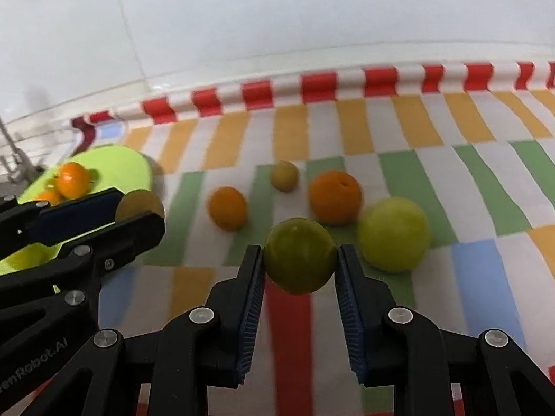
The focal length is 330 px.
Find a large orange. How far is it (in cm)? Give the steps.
Position in the image: (334, 192)
Opposite edges: (308, 198), (362, 198)
Span in the image = 362 − 308 = 54 px
Real span ≈ 4.0 cm
Depth = focal length × real span ÷ span in the image = 330 × 4.0 ÷ 54 = 24.4 cm
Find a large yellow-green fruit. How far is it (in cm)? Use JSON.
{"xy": [393, 233], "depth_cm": 19.1}
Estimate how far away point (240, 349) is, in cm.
6.7
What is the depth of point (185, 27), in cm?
35.4
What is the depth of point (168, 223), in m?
0.27
